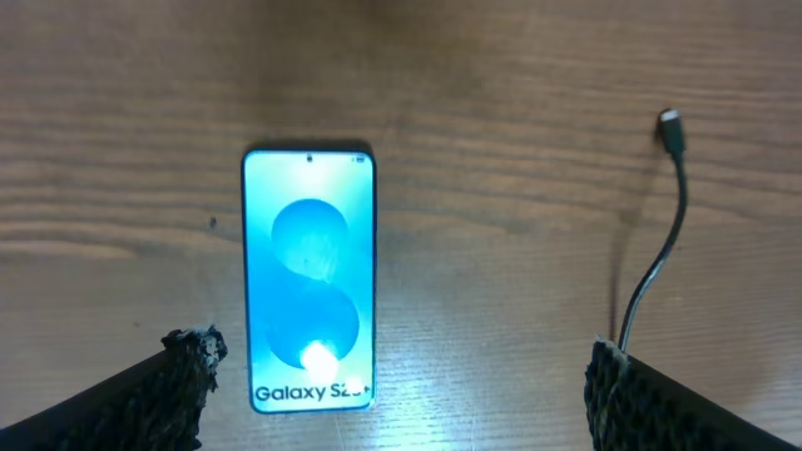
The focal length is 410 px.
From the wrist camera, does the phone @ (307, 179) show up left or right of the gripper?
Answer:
left
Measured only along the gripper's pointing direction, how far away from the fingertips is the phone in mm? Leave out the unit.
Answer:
149
